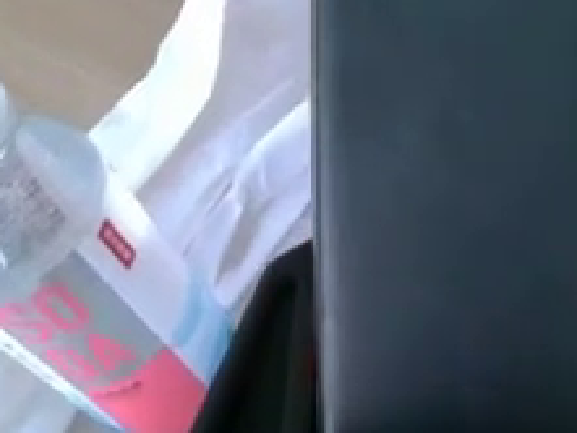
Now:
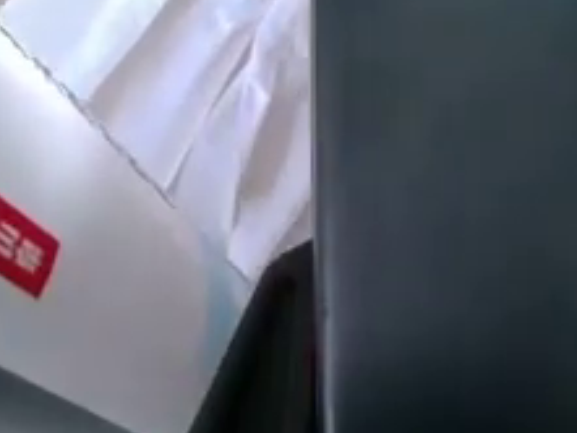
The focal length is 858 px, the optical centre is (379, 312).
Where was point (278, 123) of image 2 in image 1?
[247, 225]
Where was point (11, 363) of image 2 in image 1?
[121, 292]
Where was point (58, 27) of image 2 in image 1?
[120, 166]
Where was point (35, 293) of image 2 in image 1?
[131, 269]
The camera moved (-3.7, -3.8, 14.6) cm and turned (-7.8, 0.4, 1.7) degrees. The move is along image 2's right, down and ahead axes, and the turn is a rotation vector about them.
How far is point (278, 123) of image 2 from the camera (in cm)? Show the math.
In image 1: (247, 225)
Lens distortion: small
With the camera's turn undone = (247, 225) rotated by (7.8, -0.4, -1.7) degrees = (233, 109)
Parallax in x = 233 - 278 = -45 px
Pixels from centre = 233 - 379 = -146 px
Depth = (focal length × move right - pixels from centre × move ahead) / parallax = (858 × (-3.7) - (-146) × 14.6) / (-45) = (-3174.6 - (-2131.6)) / (-45) = -1043 / (-45) = 23.2 cm
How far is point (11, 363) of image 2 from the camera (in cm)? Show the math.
In image 1: (121, 292)
Lens distortion: small
With the camera's turn undone = (121, 292) rotated by (7.8, -0.4, -1.7) degrees = (109, 182)
Parallax in y = 182 - 363 = -181 px
Pixels from centre = 182 - 312 = -130 px
Depth = (focal length × move down - pixels from centre × move ahead) / parallax = (858 × (-3.8) - (-130) × 14.6) / (-181) = (-3260.4 - (-1898)) / (-181) = -1362.4 / (-181) = 7.5 cm
